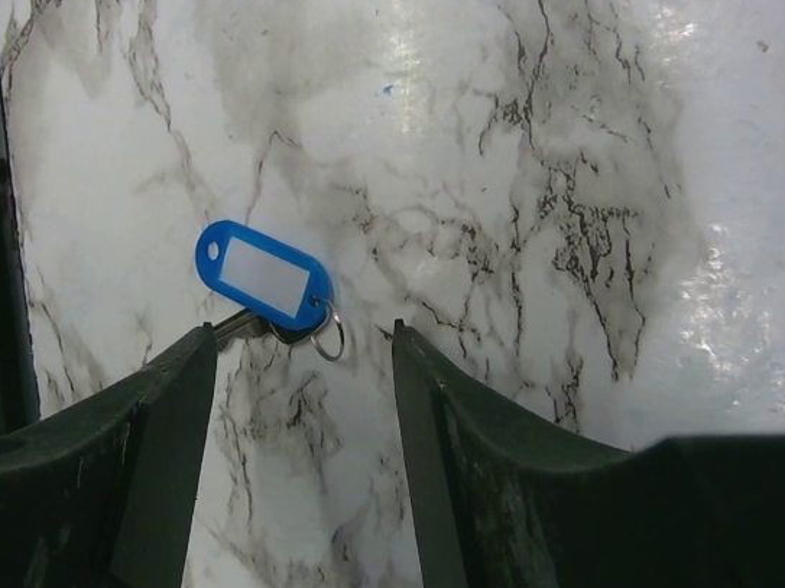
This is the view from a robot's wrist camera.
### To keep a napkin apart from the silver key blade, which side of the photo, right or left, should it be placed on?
right

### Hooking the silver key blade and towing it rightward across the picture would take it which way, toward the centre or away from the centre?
toward the centre

